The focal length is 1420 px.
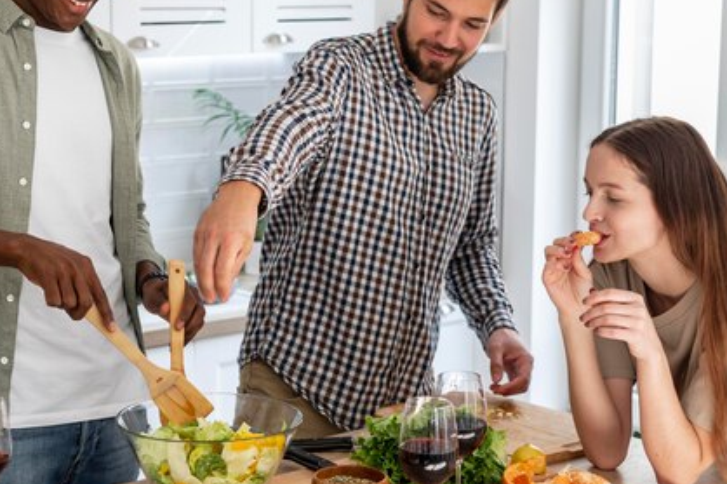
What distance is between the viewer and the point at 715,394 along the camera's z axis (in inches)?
89.9

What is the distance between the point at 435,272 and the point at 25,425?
0.82 m

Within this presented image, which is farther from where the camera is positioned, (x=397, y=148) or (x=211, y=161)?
(x=211, y=161)

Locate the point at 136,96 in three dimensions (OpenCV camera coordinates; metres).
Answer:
(-0.43, -0.27, 2.67)

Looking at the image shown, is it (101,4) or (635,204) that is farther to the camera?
(101,4)

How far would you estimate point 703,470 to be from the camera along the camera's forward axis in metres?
2.33

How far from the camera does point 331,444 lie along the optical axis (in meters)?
2.40

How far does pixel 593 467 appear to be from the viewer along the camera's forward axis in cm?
238

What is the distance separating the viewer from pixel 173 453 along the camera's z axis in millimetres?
1992

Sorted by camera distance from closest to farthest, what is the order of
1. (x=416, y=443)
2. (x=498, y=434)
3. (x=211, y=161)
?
(x=416, y=443), (x=498, y=434), (x=211, y=161)

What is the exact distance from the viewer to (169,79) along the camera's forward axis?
442cm

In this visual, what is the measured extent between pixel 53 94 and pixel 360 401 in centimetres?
81

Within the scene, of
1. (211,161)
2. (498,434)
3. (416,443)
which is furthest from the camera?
(211,161)

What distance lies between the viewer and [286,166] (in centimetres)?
238

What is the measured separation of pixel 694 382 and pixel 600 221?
0.30m

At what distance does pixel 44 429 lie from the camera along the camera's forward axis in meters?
2.48

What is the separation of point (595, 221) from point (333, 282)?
0.52 m

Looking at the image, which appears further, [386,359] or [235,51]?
[235,51]

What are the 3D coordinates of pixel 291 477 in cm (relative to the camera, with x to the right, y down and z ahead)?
(-11, 37, 224)

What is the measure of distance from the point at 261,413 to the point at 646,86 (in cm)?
259

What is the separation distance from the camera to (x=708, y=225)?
2380 mm

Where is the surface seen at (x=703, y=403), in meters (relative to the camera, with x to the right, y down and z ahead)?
(0.54, 0.26, 2.30)

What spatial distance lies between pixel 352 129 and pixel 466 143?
265mm
